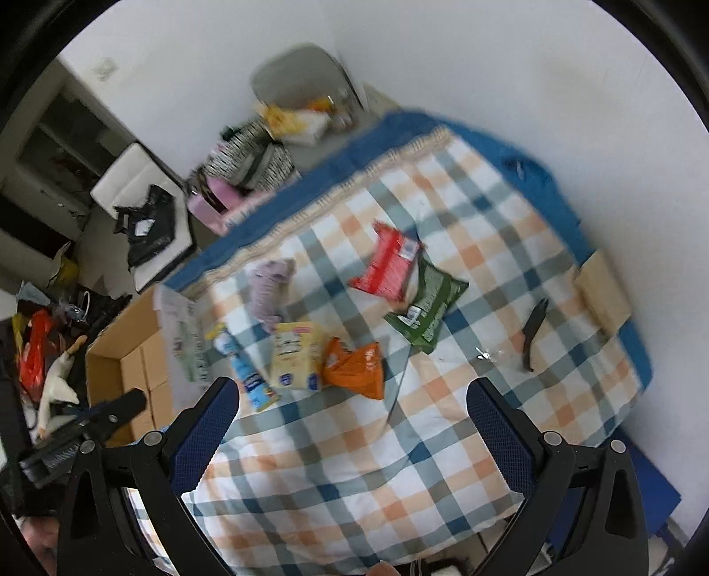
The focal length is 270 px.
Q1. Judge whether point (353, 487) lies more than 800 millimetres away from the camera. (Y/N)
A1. N

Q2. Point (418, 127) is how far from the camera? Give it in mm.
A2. It's about 458 millimetres away.

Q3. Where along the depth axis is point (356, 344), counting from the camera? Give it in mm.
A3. Roughly 398 millimetres.

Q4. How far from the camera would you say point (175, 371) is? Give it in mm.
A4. Looks like 353 millimetres.

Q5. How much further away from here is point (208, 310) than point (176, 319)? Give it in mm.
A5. Point (208, 310) is farther by 71 millimetres.

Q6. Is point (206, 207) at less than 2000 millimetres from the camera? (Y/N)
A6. Y

